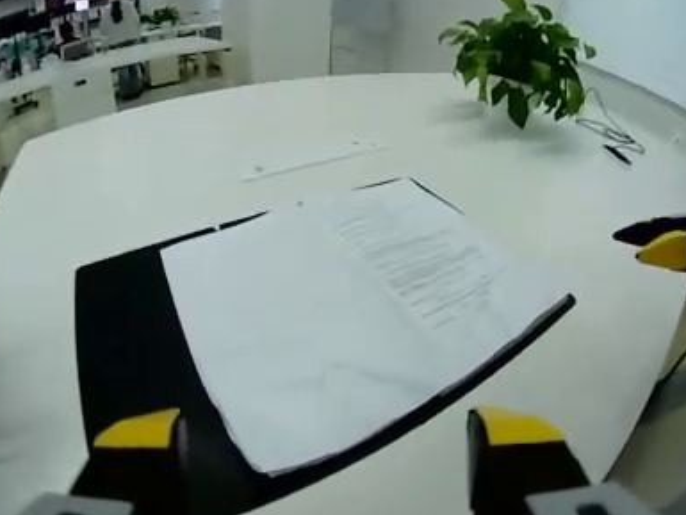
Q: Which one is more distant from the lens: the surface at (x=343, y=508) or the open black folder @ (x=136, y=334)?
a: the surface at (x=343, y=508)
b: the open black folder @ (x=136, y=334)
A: b
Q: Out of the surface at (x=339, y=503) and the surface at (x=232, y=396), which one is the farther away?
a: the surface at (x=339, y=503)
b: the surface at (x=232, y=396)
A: b
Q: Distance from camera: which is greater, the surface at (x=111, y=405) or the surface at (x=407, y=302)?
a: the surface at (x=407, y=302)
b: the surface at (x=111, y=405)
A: a
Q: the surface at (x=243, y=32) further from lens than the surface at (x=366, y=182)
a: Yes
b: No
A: a
